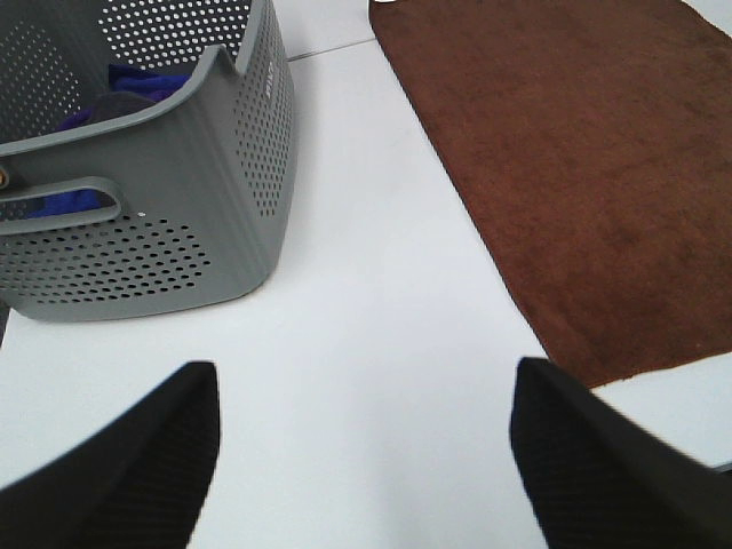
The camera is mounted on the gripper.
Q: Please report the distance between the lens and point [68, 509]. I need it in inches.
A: I'd estimate 2.6 inches.
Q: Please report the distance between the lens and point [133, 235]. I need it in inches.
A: 14.9 inches or so.
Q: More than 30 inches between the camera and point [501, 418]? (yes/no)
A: No.
